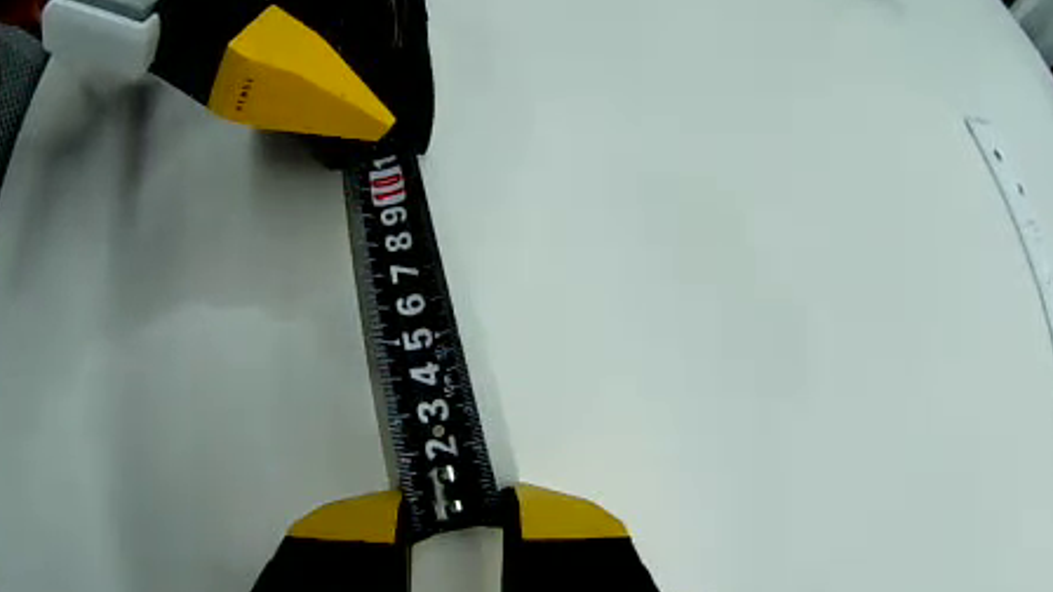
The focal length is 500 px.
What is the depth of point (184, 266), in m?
0.150
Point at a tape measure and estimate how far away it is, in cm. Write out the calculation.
Location: (419, 372)
Opposite edges: (368, 357), (457, 335)
Apparent size = √((457 − 368)² + (357 − 335)²) = 92 px
Real size ≈ 2.3 cm
Distance from the camera = focal length × real size ÷ apparent size = 500 × 2.3 ÷ 92 = 12.5 cm
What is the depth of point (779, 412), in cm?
13.1
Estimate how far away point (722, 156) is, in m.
0.167
